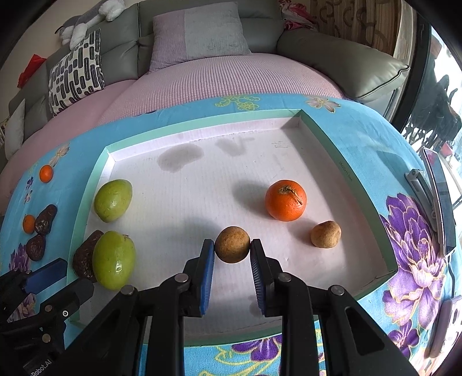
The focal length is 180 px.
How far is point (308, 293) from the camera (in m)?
0.064
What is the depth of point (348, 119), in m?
0.245
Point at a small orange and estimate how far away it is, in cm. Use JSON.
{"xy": [286, 197], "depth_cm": 13.0}
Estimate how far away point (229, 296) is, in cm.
11.9
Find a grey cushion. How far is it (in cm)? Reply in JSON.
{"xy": [124, 64], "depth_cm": 56.4}
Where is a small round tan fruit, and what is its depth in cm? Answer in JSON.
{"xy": [233, 240], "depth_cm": 11.5}
